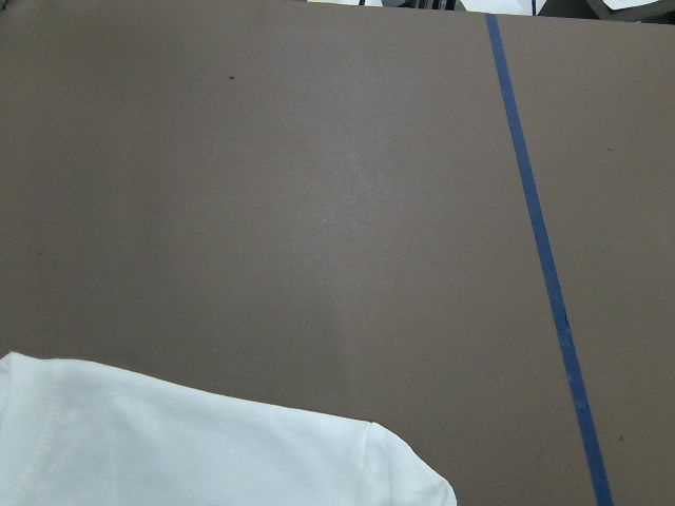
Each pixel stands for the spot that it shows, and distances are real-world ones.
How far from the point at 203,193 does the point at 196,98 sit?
77 millimetres

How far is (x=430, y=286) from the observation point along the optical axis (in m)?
0.32

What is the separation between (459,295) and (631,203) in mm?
162

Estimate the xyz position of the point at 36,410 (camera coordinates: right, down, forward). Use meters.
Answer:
(-0.161, 0.085, 0.259)

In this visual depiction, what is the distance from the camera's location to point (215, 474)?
0.850 ft

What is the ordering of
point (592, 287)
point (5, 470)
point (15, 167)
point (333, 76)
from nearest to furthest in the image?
point (5, 470)
point (15, 167)
point (592, 287)
point (333, 76)

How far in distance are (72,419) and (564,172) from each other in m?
0.36

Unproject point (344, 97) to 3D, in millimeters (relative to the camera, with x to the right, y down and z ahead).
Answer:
(4, -116, 366)

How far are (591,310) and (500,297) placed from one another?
0.06 metres

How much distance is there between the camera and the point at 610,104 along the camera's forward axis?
40.1 centimetres

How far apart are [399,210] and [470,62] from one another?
0.15 m

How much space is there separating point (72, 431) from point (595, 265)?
342mm

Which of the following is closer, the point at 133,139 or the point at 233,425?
the point at 233,425

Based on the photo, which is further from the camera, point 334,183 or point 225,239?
point 334,183

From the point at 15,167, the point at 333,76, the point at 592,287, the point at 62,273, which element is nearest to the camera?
the point at 62,273

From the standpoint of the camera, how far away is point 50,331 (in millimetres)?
276

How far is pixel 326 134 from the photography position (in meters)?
0.35

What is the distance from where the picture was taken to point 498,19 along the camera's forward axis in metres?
0.42

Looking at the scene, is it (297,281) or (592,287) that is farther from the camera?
(592,287)

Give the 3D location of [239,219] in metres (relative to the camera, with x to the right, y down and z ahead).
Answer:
(-0.064, -0.021, 0.317)

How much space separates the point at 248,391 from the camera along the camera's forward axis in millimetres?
279

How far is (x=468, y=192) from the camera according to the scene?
34.9cm

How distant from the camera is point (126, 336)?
0.920 feet
